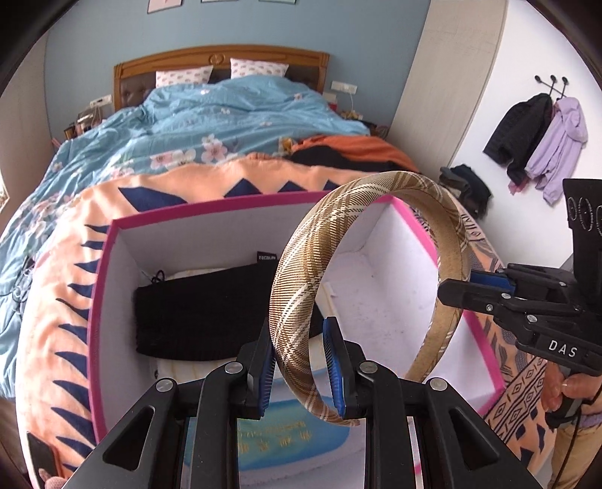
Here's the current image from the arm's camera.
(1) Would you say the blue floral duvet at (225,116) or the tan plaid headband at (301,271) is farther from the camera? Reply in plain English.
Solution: The blue floral duvet is the more distant one.
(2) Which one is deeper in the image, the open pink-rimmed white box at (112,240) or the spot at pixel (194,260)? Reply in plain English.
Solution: the spot at pixel (194,260)
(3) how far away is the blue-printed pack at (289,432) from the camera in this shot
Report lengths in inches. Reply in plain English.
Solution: Roughly 5.8 inches.
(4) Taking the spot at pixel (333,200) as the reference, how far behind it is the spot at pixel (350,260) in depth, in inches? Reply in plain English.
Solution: It's 8.9 inches farther away.
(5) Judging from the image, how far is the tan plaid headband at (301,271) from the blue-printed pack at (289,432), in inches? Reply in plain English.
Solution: About 5.7 inches.
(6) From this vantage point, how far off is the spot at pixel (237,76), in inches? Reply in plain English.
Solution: Its depth is about 46.2 inches.
